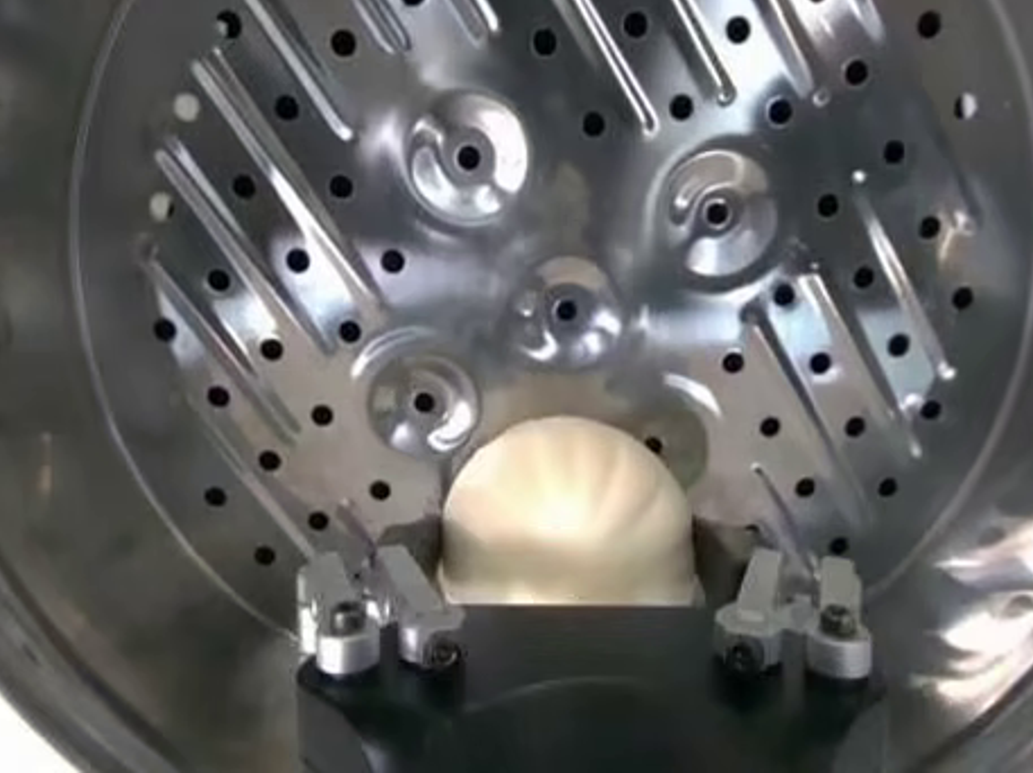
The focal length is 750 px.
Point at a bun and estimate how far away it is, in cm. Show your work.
Location: (566, 514)
Edge pixels: (444, 510), (690, 510)
Size in pixels = 690 - 444 = 246 px
True size ~ 7.7 cm
Distance from the camera = focal length * true size / size in pixels = 750 * 7.7 / 246 = 23.5 cm
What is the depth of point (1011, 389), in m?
0.22
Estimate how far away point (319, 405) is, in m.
0.23
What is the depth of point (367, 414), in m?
0.23
